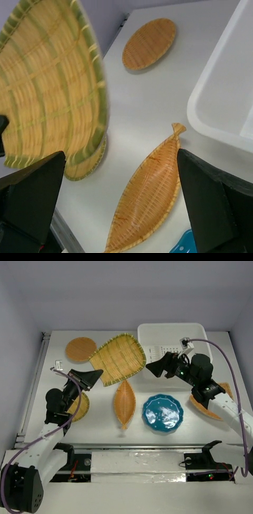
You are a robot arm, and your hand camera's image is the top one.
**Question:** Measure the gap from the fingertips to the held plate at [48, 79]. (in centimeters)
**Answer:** 13.4 centimeters

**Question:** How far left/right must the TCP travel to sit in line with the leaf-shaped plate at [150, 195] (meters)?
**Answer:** Right by 0.050 meters

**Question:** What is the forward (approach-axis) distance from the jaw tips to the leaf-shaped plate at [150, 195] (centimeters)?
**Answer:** 7.6 centimeters

